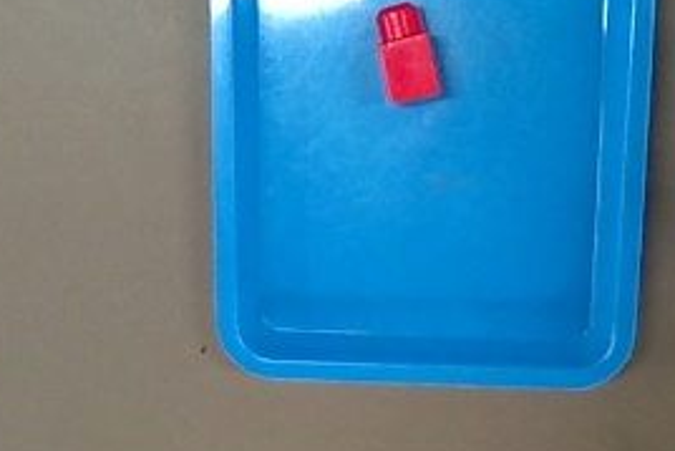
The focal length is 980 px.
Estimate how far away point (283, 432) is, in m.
0.67
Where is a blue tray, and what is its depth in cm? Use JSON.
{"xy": [447, 240], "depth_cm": 63.4}
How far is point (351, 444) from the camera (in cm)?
66.4
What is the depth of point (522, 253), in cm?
63.3
